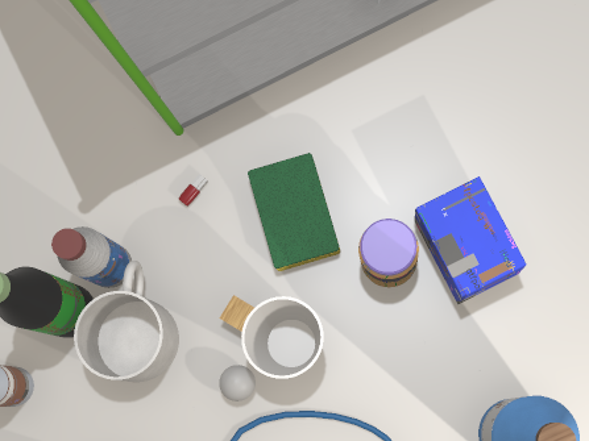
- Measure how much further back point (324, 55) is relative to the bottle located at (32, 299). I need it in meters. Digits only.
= 0.189
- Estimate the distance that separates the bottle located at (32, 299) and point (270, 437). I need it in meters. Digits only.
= 0.298
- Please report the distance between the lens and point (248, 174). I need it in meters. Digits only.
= 1.133
